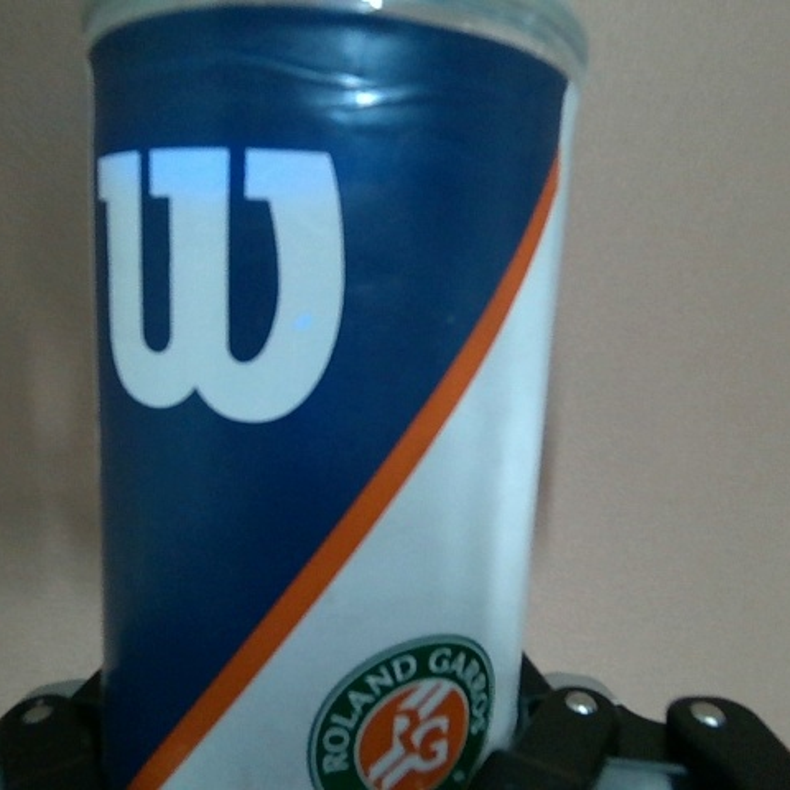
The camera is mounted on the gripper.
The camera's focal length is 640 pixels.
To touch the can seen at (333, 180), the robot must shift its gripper 1 centimetre right, 10 centimetres up and 8 centimetres back.
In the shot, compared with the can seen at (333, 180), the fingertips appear lower.
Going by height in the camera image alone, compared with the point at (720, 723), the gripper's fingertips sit higher.
